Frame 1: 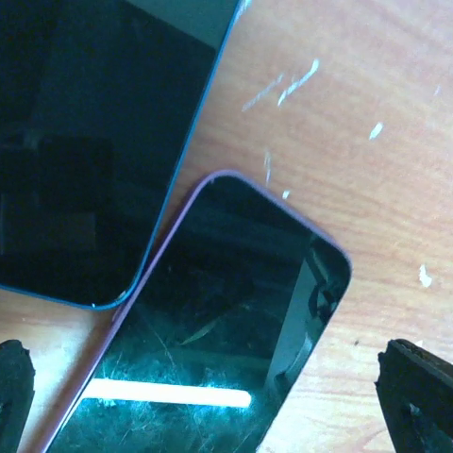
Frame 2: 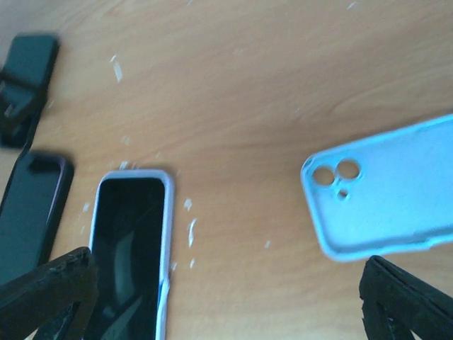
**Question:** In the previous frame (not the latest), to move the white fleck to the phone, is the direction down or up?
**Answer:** down

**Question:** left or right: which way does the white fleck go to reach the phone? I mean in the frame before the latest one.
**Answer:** left

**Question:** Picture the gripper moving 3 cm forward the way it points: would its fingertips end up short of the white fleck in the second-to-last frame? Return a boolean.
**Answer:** true

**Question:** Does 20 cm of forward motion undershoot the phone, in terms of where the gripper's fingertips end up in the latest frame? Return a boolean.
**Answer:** false

